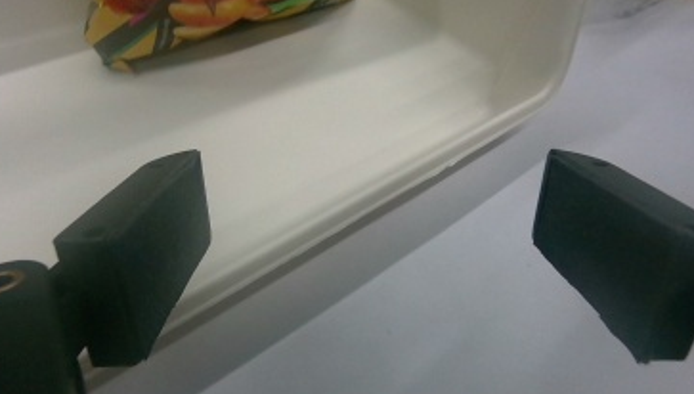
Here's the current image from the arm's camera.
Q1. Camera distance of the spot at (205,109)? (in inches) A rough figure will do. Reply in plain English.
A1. Relative to the camera, the spot at (205,109) sits at a depth of 7 in.

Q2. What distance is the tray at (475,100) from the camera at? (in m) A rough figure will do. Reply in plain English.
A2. Along the camera's viewing axis, the tray at (475,100) is 0.21 m out.

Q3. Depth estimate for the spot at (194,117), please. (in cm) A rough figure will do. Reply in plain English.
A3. From where the picture was taken, the spot at (194,117) is about 18 cm away.

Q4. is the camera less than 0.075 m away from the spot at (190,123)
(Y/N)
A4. N

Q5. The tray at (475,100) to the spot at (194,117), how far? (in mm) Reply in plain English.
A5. The vector from the tray at (475,100) to the spot at (194,117) has a length of 136 mm.

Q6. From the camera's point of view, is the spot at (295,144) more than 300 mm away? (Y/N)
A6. N

